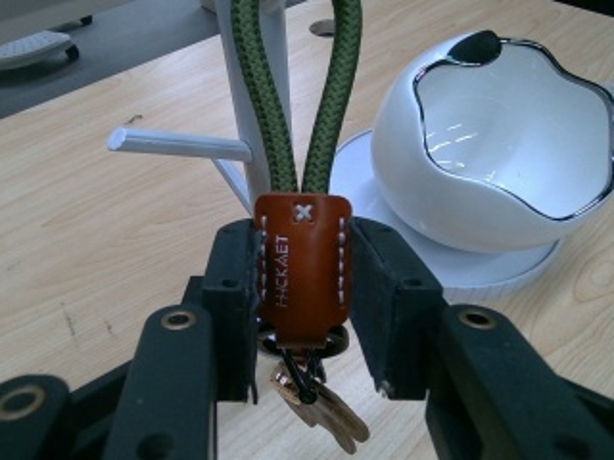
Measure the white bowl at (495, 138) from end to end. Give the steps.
True size ≈ 12.2 cm
Endpoints: (395, 81), (588, 213)
Apparent size = √((588 - 395)² + (213 - 81)²) = 234 px
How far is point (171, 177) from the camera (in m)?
0.353
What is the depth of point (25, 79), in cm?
157.5
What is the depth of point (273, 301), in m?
0.096
